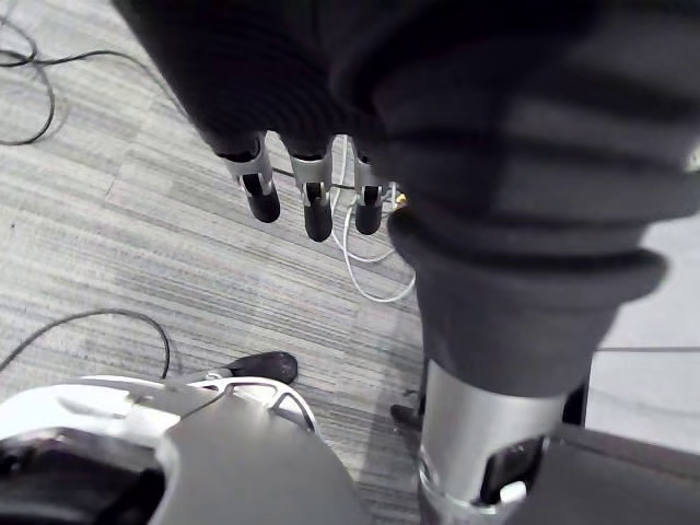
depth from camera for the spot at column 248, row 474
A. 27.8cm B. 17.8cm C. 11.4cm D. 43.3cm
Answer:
C
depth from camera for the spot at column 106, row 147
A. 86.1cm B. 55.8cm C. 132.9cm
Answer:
B
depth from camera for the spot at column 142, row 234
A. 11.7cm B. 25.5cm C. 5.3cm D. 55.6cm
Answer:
D
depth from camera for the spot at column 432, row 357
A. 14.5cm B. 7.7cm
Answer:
B
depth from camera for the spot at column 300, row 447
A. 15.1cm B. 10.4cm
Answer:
A
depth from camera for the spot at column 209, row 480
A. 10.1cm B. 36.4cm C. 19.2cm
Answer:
A
